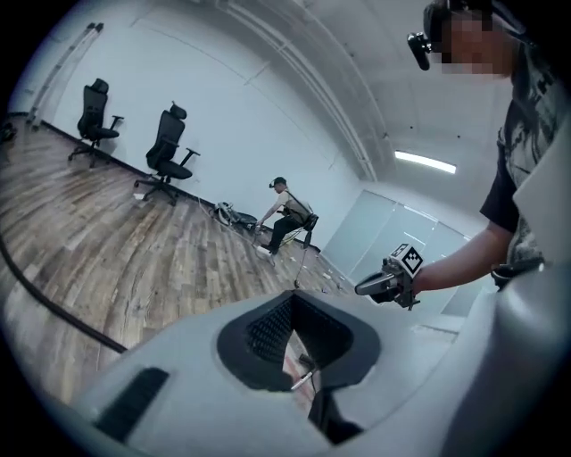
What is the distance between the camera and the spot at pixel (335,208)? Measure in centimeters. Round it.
374 centimeters

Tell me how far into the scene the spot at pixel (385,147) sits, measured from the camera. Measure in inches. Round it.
113 inches

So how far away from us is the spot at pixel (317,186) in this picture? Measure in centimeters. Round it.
314 centimeters

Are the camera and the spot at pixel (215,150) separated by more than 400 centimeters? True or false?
false

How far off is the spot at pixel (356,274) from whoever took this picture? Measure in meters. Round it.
3.14 meters

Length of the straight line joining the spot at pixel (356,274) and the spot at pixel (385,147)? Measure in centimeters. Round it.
346 centimeters

